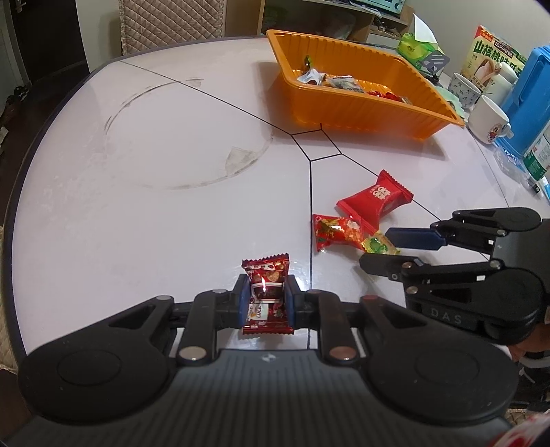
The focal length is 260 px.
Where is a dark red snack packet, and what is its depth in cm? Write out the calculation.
Location: (331, 230)
Opposite edges: (314, 232), (361, 231)
Size in pixels = sqrt((361 - 314)^2 + (232 - 231)^2) = 47 px
Actual size ≈ 4.1 cm
Distance = focal length * actual size / size in pixels = 260 * 4.1 / 47 = 22.7 cm
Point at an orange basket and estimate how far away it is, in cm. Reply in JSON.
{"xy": [382, 72], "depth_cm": 39.9}
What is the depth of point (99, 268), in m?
0.179
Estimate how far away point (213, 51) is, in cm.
40.9
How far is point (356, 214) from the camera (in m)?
0.226
